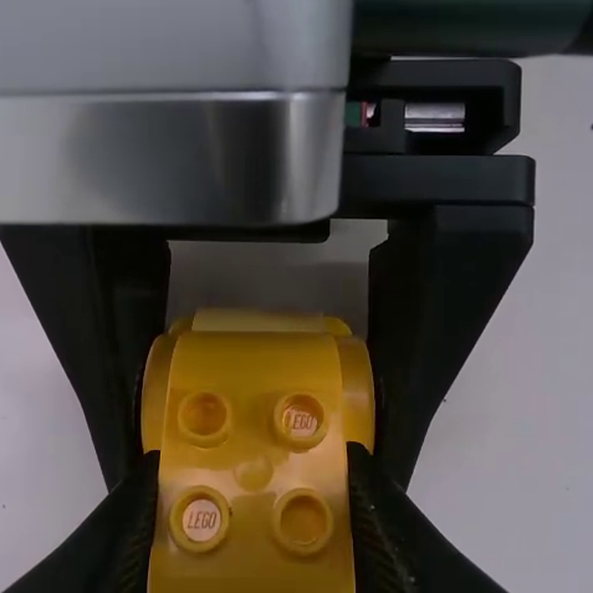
I want to point straight at the studded yellow block at (252, 463). In my camera view, up or down?
a: down
b: up
b
Distance of the studded yellow block at (252, 463) from the lens?
a: 3.2 inches
b: 0.6 inches
c: 1.9 inches
d: 1.1 inches
a
